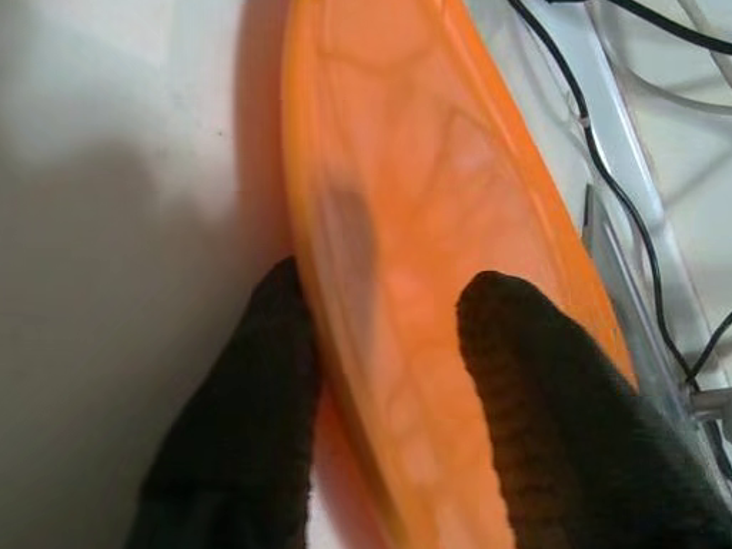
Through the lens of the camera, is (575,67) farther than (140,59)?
Yes

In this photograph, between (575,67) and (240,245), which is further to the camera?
(575,67)

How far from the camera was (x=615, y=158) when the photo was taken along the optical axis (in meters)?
0.484

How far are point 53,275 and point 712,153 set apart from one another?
52.3 centimetres

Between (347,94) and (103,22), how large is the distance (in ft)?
0.223

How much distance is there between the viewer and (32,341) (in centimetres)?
7.2

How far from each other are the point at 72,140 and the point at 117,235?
0.051 feet

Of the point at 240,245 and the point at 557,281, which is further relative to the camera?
the point at 557,281

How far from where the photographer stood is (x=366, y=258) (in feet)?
0.443

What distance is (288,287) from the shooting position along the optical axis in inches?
3.47

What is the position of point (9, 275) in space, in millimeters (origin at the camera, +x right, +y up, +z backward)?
(-46, 0, -72)

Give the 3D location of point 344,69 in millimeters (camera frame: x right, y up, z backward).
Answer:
(-6, 54, -148)

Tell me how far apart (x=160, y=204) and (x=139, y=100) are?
0.061ft

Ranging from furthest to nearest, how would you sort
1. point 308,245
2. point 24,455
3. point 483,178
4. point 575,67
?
point 575,67 → point 483,178 → point 308,245 → point 24,455

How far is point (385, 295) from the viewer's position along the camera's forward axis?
0.139 m

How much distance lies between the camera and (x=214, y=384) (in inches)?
2.71

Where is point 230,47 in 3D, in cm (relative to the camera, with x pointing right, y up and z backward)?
(-2.8, 4.7, -11.5)

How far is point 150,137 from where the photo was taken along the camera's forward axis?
9.4 centimetres

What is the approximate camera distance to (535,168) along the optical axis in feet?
0.872

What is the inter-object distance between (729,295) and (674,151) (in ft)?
0.515

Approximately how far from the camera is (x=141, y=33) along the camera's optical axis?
97 mm

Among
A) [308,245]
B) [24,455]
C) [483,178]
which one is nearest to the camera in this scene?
[24,455]

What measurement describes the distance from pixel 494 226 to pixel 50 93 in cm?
17.0
